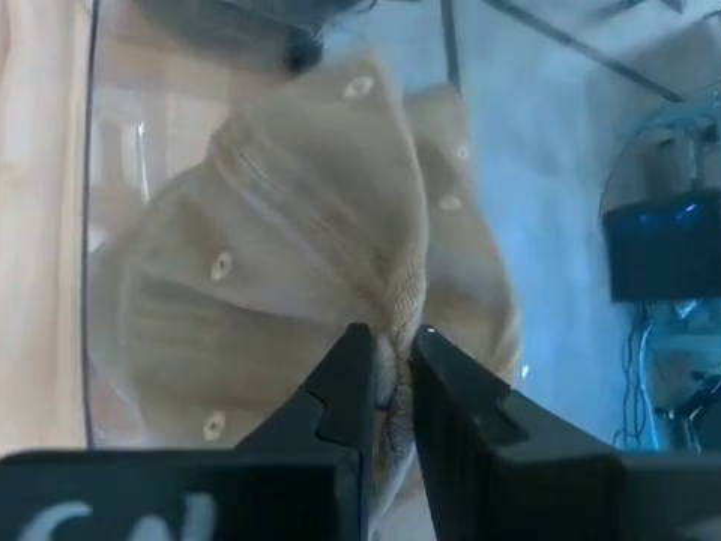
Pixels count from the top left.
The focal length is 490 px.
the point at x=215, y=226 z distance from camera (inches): 7
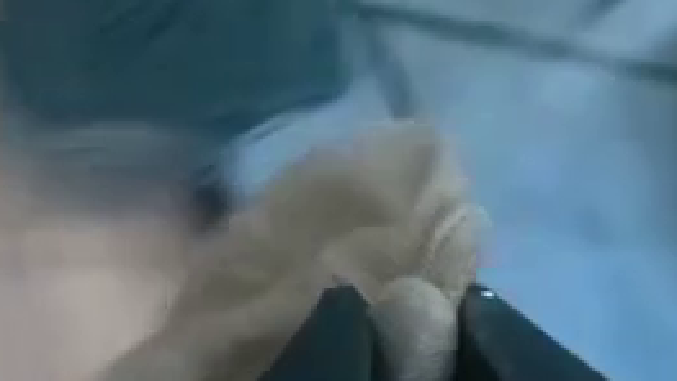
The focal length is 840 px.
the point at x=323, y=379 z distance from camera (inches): 3
